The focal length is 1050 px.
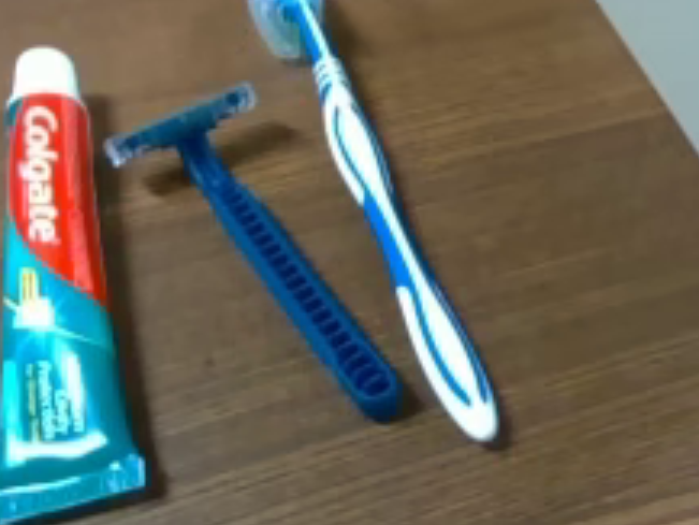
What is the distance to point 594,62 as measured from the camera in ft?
1.068

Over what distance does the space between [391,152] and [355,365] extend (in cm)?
7.9

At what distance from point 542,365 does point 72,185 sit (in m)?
0.131

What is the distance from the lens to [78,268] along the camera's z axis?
0.900ft

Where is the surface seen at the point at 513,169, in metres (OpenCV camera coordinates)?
(0.048, -0.027, 0.300)

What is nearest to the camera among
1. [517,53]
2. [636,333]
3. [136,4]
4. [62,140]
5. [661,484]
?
[661,484]

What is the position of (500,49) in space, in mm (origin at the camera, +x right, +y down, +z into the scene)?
(49, -67, 334)

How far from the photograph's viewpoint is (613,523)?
0.744ft

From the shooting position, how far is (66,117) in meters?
0.305

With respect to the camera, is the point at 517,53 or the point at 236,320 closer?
the point at 236,320

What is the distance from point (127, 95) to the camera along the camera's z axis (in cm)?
33.8

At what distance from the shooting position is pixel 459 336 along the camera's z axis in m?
0.254

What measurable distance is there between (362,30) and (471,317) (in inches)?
4.77

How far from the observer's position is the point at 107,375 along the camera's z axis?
0.258 metres

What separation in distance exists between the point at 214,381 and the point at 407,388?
4.7cm

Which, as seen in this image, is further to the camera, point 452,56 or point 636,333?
point 452,56

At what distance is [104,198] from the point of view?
31.0 centimetres

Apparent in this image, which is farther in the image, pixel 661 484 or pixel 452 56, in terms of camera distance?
pixel 452 56

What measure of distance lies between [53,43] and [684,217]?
206mm

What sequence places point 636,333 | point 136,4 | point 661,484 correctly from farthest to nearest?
point 136,4 > point 636,333 > point 661,484

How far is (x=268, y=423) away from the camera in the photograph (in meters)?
0.256

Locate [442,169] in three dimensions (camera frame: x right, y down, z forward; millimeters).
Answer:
(28, -27, 303)

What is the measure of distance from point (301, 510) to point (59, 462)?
5.4cm
